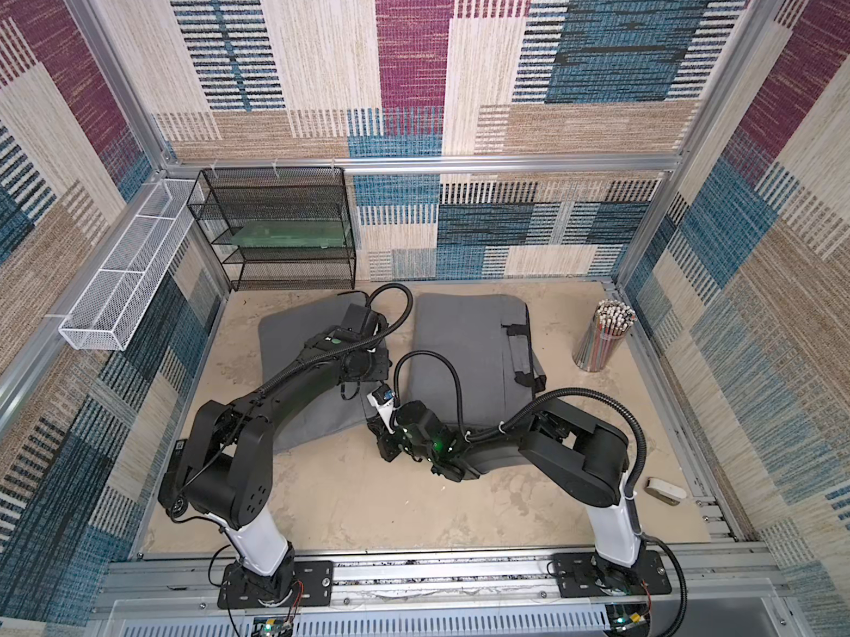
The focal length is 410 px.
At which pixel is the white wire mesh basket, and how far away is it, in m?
(103, 315), 0.713 m
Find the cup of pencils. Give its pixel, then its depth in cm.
(611, 320), 90.0 cm
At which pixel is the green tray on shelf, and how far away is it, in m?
(292, 235), 0.951 m
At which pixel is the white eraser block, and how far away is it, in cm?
(669, 493), 81.7 cm
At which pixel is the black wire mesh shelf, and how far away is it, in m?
(272, 228), 0.996 m
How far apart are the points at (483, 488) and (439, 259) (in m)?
0.643
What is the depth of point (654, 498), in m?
0.840
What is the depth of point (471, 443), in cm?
67.5
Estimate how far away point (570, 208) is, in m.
1.090
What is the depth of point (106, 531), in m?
0.775
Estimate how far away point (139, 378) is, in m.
0.867
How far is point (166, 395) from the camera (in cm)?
96.3
